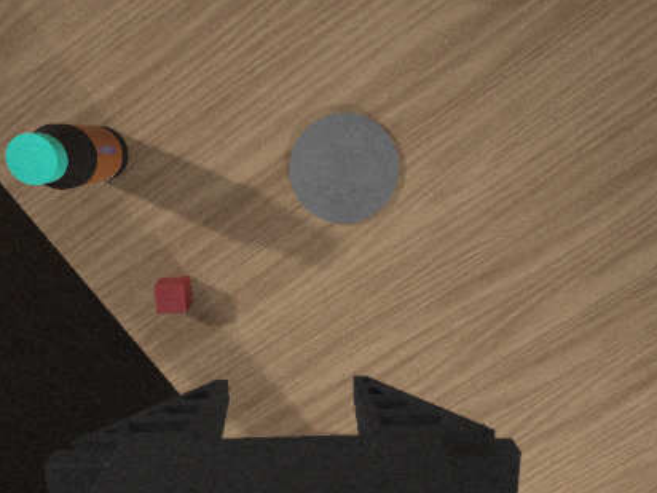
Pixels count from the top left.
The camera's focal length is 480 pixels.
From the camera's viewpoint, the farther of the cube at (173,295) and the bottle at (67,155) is the cube.
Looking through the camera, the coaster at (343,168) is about 393 millimetres away.
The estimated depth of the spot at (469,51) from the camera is 384 millimetres.
